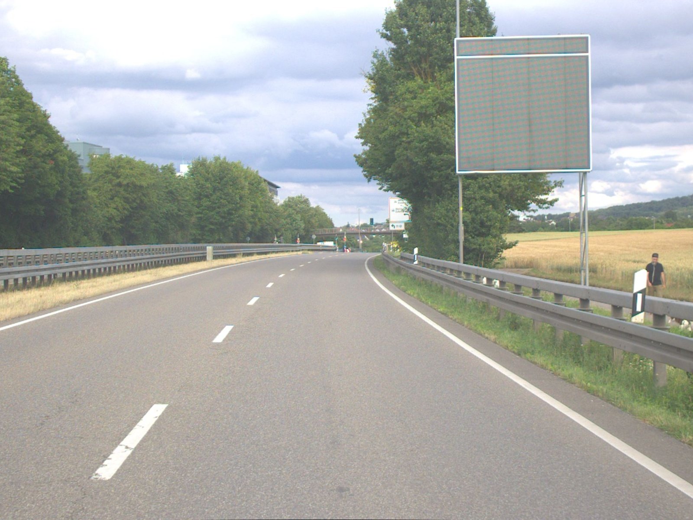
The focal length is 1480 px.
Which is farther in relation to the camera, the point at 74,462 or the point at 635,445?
the point at 635,445

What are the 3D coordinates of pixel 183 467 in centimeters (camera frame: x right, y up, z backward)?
(-106, -135, -966)

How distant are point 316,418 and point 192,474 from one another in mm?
2703

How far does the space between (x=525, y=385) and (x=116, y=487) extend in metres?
7.16

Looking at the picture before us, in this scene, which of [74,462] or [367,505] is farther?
[74,462]

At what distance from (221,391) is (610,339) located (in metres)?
4.71

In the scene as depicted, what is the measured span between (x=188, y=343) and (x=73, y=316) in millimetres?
6835

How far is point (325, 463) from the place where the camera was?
1003 cm

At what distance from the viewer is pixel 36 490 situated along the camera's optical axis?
343 inches

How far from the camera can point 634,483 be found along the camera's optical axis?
9.14 meters

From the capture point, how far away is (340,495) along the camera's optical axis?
8718 mm

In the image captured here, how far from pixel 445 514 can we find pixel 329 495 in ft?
2.71

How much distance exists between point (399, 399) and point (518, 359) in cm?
517

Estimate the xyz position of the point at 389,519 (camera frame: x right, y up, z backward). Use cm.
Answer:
(23, -138, -798)

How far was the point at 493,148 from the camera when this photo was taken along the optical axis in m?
39.8

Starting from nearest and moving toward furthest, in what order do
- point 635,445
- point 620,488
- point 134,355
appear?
1. point 620,488
2. point 635,445
3. point 134,355

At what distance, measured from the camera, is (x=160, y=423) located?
12.0 meters

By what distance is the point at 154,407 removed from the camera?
1313 cm

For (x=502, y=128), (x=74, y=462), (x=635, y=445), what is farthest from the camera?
(x=502, y=128)

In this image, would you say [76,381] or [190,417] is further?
[76,381]

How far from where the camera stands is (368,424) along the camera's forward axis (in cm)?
1195

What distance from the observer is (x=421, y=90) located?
2535 inches

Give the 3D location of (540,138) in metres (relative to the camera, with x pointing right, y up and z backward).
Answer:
(5.18, 3.22, -39.71)
